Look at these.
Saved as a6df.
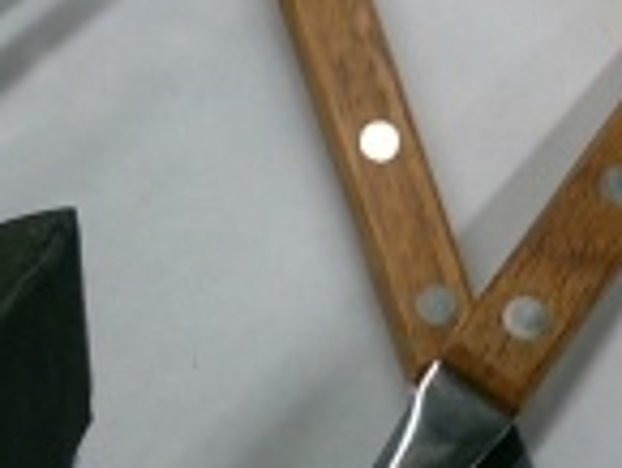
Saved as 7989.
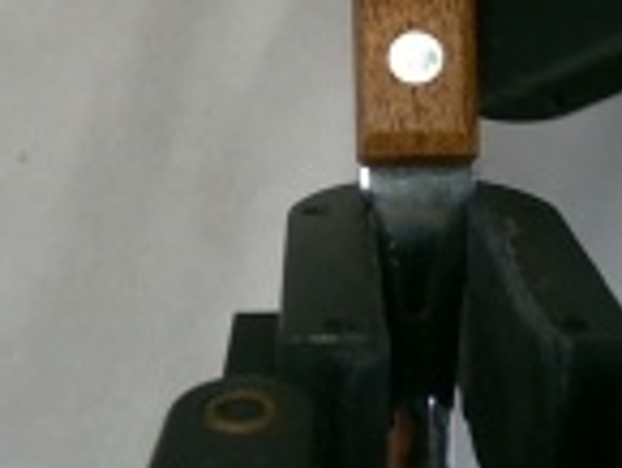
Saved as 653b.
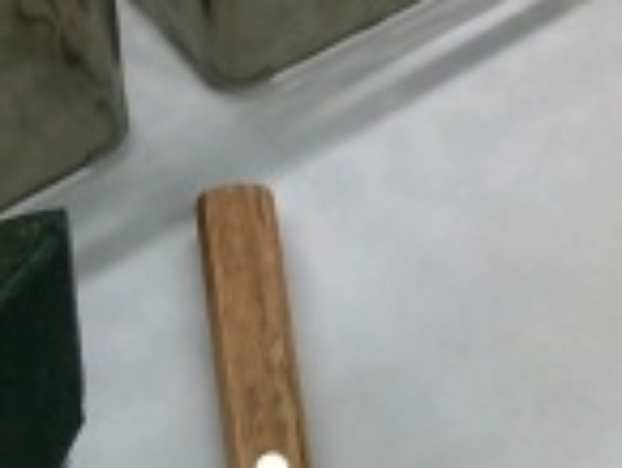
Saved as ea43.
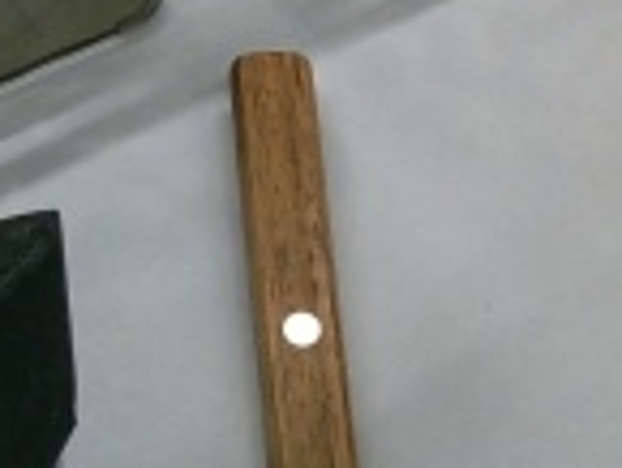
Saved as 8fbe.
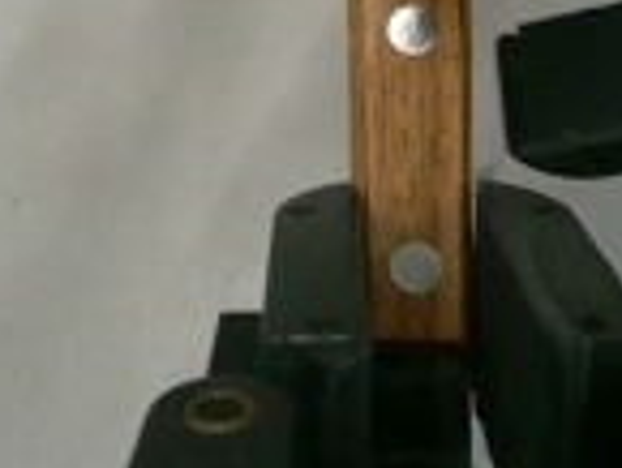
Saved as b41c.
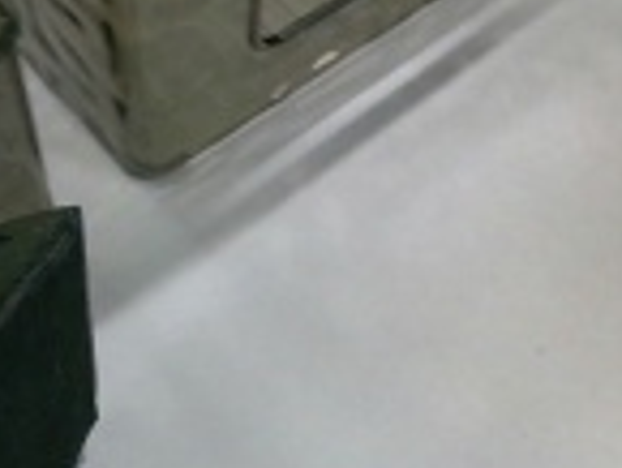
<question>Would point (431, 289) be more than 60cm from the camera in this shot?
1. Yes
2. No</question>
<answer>2.</answer>
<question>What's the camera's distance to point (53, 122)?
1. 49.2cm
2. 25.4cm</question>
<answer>2.</answer>
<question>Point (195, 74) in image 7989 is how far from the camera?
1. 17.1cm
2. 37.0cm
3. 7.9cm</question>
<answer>1.</answer>
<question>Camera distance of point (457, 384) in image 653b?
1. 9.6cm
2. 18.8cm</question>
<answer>2.</answer>
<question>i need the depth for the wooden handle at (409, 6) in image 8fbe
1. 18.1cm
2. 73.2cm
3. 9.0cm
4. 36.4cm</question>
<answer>3.</answer>
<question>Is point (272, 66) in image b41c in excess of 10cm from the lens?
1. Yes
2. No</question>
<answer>1.</answer>
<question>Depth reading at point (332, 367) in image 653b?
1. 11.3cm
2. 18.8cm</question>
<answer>2.</answer>
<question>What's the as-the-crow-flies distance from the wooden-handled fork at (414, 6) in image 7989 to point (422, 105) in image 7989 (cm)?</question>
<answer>1.0cm.</answer>
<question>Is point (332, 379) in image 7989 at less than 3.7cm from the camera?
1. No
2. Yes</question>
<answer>1.</answer>
